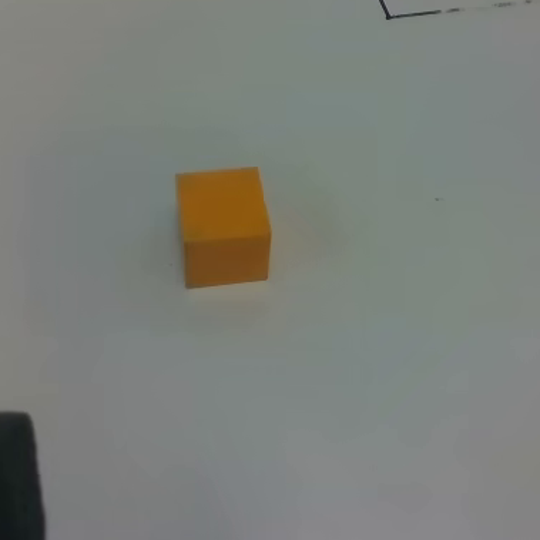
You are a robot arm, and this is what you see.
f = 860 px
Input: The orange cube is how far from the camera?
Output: 38.4 centimeters
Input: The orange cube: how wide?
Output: 4.0 centimeters
